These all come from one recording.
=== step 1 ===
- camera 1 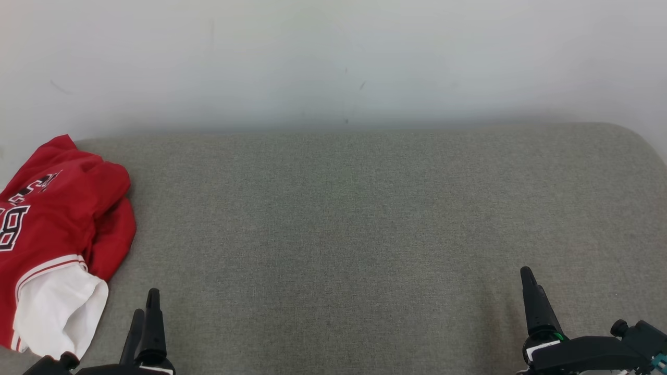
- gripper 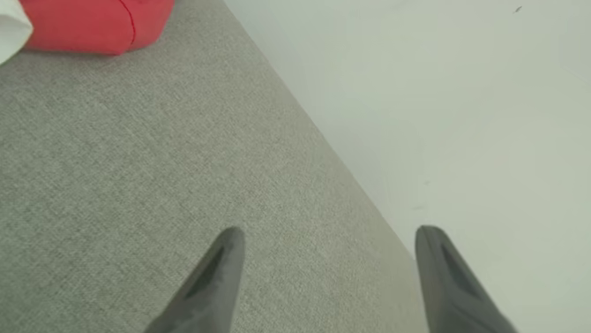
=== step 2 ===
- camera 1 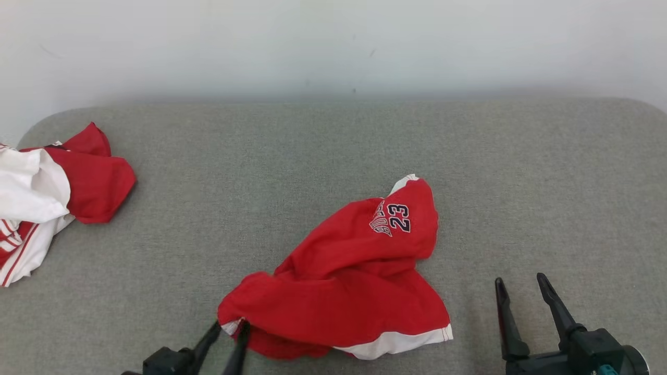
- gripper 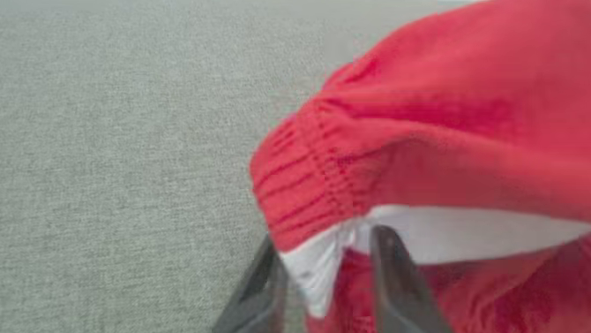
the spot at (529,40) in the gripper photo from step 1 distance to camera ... 22 in
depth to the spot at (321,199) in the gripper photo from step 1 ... 14 in
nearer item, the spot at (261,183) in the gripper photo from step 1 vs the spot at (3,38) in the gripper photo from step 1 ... the spot at (3,38) in the gripper photo from step 1
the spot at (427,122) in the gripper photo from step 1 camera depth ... 24 in
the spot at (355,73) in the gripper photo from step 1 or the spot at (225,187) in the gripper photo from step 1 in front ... the spot at (225,187) in the gripper photo from step 1
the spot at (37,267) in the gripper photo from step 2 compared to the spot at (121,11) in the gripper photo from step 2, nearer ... the spot at (37,267) in the gripper photo from step 2
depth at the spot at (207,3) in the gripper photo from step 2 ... 15 in
